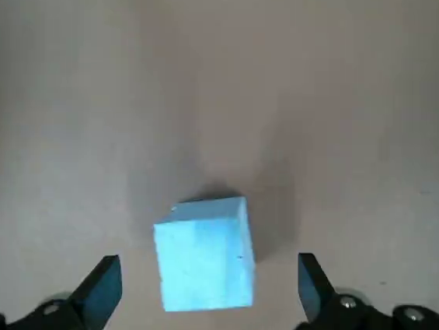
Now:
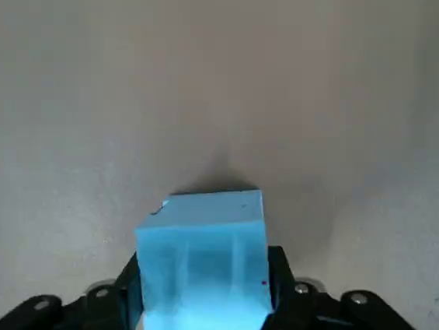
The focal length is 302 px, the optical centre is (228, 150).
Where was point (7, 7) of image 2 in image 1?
[69, 56]
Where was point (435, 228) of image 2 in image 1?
[383, 228]
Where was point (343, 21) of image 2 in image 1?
[314, 72]
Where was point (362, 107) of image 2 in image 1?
[328, 135]
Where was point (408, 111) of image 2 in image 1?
[363, 139]
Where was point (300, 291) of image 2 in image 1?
on the gripper
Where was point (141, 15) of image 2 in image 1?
[166, 64]
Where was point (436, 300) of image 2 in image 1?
[384, 283]
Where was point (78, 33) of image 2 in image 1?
[119, 76]
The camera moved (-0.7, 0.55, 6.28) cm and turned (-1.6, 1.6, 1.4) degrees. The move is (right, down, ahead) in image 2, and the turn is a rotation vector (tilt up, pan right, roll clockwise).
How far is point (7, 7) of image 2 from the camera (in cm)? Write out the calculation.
In image 1: (69, 56)
Lens distortion: small
With the camera's turn undone = (69, 56) rotated by (1.6, -1.6, -1.4) degrees = (54, 49)
Disparity in x = 54 - 7 = 47 px
Pixels from centre = 54 - 228 = -174 px
Depth = (focal length * move right - pixels from centre * move ahead) / disparity = (302 * (-0.7) - (-174) * 6.28) / 47 = (-211.4 - (-1092.72)) / 47 = 881.32 / 47 = 18.8 cm
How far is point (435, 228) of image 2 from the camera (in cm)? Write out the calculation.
In image 1: (383, 228)
Lens distortion: small
With the camera's turn undone = (383, 228) rotated by (1.6, -1.6, -1.4) degrees = (373, 214)
Disparity in x = 373 - 435 = -62 px
Pixels from centre = 373 - 228 = 145 px
Depth = (focal length * move right - pixels from centre * move ahead) / disparity = (302 * (-0.7) - 145 * 6.28) / (-62) = (-211.4 - 910.6) / (-62) = -1122 / (-62) = 18.1 cm
